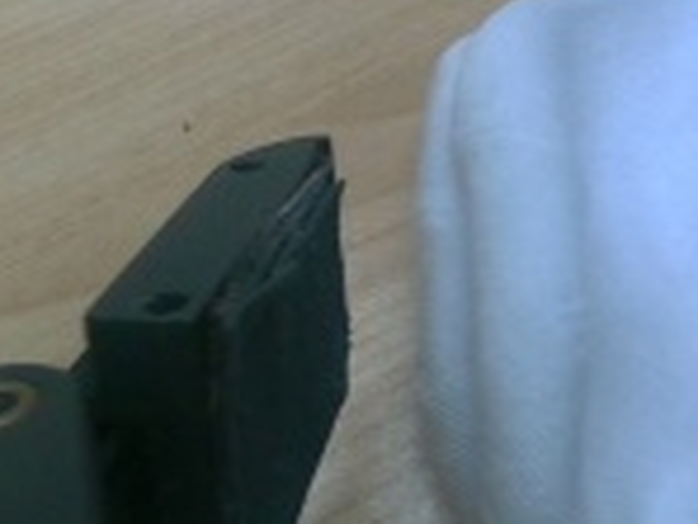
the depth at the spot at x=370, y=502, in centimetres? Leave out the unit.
12.7
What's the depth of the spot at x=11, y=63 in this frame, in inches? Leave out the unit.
6.3
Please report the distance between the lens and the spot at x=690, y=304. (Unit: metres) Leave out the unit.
0.124
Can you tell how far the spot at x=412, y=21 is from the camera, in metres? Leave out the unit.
0.158
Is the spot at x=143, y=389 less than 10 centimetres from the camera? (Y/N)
Y
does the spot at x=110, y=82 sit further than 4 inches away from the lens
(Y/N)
Y
